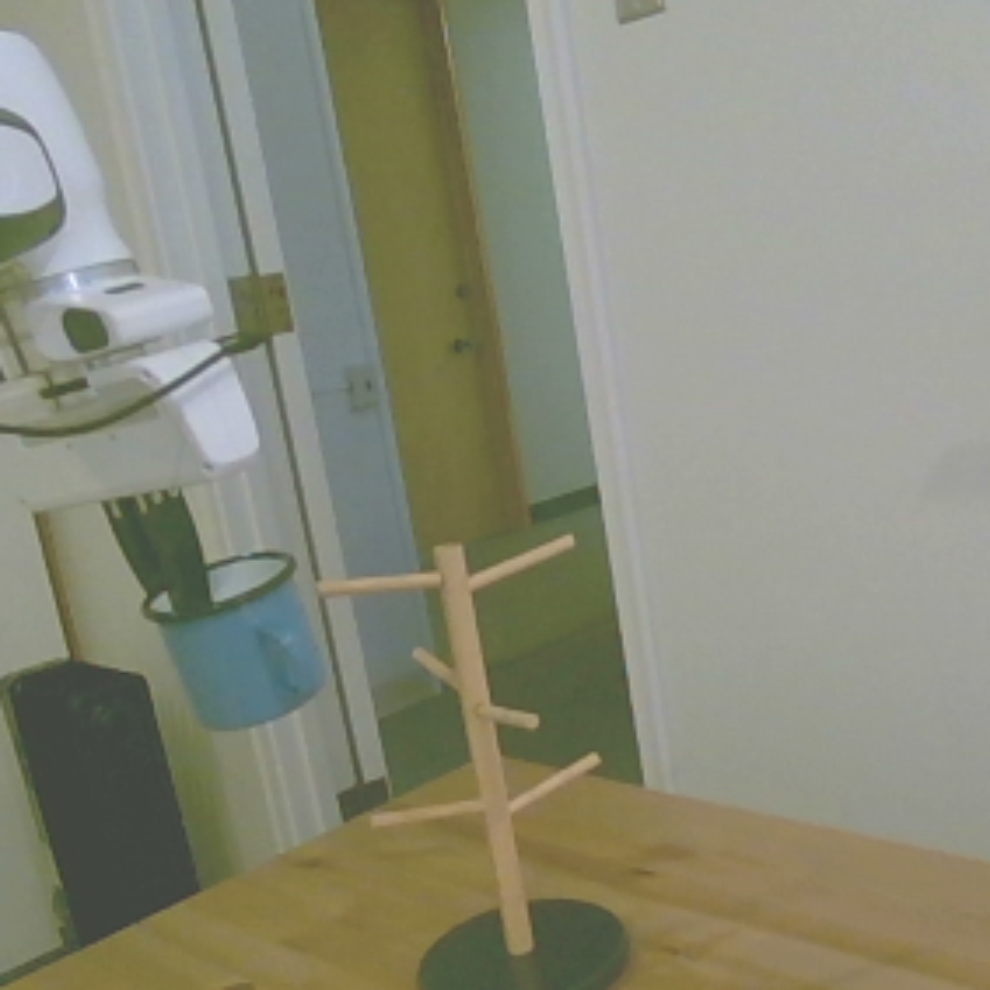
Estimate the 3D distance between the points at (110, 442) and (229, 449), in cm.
8.6
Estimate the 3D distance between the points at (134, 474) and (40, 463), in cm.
9.1
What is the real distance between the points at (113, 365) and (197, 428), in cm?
5.7
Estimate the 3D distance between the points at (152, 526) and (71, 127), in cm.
22.0
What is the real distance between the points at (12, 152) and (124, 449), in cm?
16.5
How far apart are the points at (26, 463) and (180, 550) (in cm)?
11.7
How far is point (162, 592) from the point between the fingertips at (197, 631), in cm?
3.2
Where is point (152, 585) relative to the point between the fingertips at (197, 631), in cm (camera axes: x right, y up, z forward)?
-2.3, 2.7, -1.3
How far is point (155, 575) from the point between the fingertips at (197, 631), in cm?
4.2
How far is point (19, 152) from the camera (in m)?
0.69
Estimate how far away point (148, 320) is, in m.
0.73
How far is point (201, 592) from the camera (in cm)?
82.8
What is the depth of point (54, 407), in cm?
80.2
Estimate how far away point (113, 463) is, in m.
0.79
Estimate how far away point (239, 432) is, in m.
0.75
